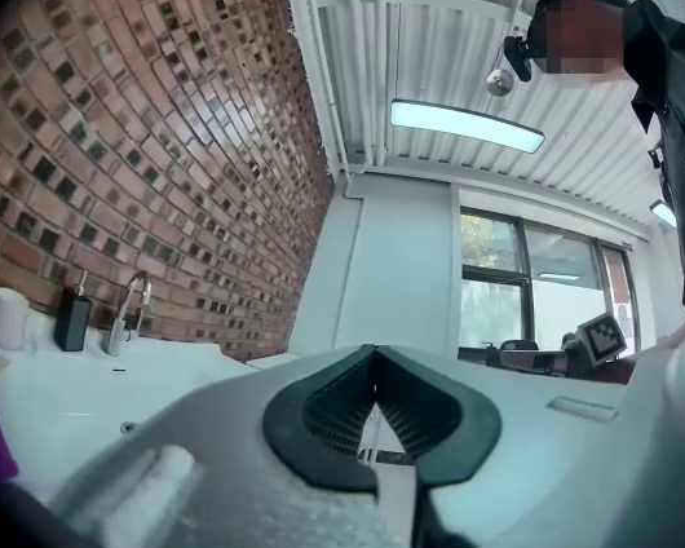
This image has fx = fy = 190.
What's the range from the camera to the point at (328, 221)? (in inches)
77.5 in
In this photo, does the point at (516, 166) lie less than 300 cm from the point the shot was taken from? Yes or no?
Yes
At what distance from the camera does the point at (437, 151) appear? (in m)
1.720 m
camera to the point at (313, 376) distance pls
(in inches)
3.1 in
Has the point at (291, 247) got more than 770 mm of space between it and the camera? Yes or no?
Yes
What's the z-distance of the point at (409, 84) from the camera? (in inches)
44.5 in
